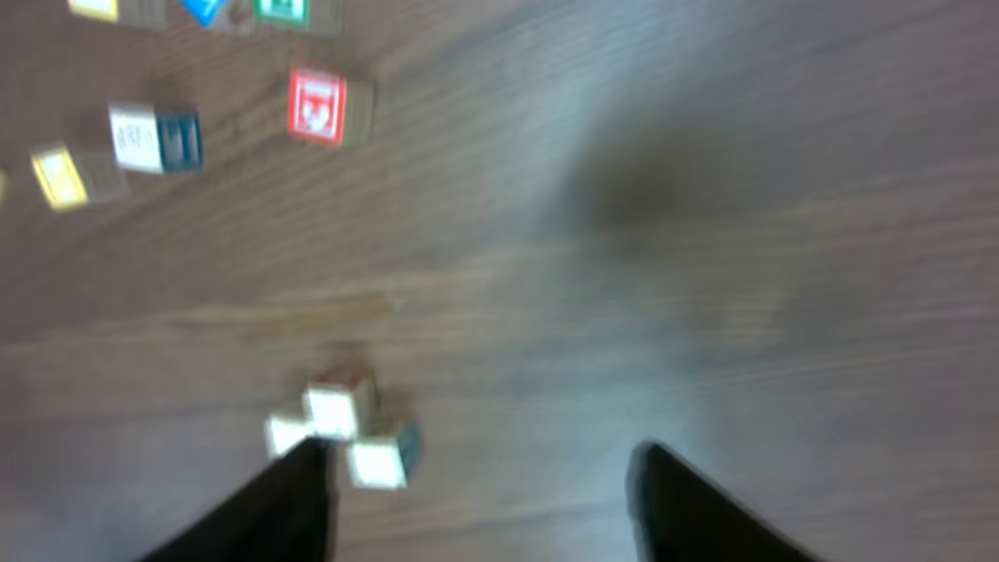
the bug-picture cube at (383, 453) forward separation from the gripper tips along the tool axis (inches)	6
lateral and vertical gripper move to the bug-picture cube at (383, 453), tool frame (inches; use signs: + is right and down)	-3, 6
